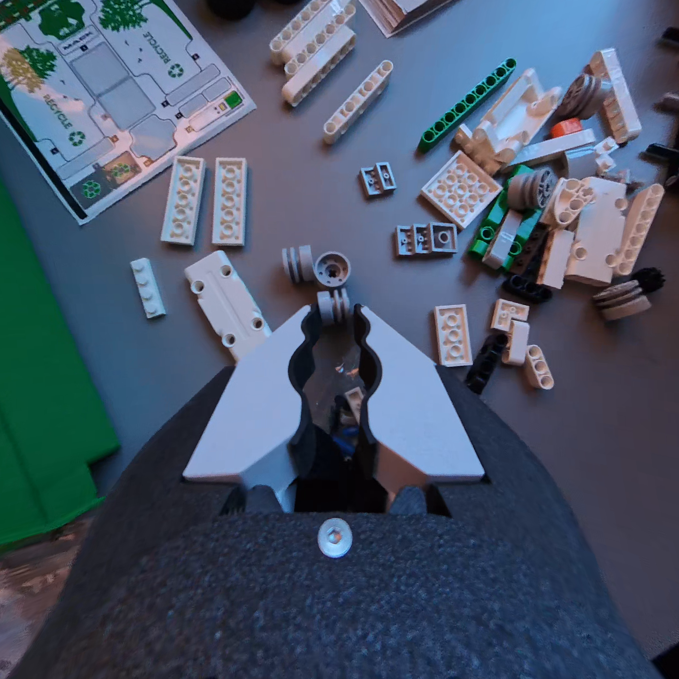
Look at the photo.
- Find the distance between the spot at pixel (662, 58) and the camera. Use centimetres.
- Roughly 16.9 centimetres from the viewpoint.
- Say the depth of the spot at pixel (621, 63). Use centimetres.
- 16.8 centimetres, roughly.
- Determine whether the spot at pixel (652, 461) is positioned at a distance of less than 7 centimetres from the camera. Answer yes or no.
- No
